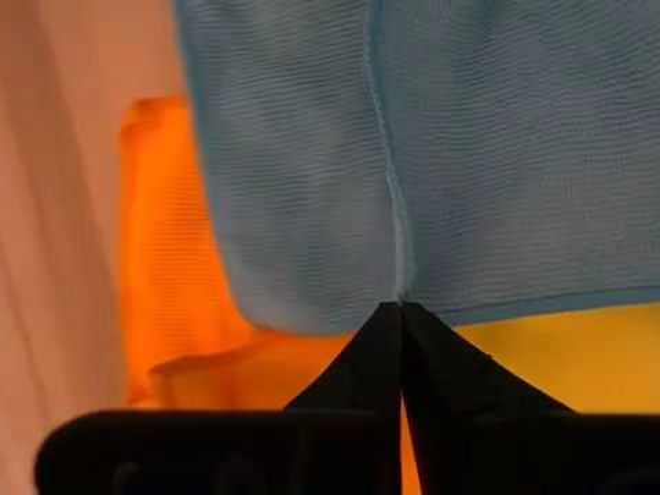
How far is point [69, 263] from where the picture was taken?
A: 4.4 cm B: 2.1 cm C: 18.9 cm D: 9.1 cm
C
Let me check the distance from point [245, 88] to point [65, 168].
A: 4.3 cm B: 3.0 cm C: 8.8 cm D: 6.1 cm
C
What's the range from the camera to point [245, 88]?
A: 23.0 cm B: 37.3 cm C: 8.7 cm D: 14.1 cm
D
What is the Euclidean distance between point [90, 343] and point [77, 376]?
1.8 cm
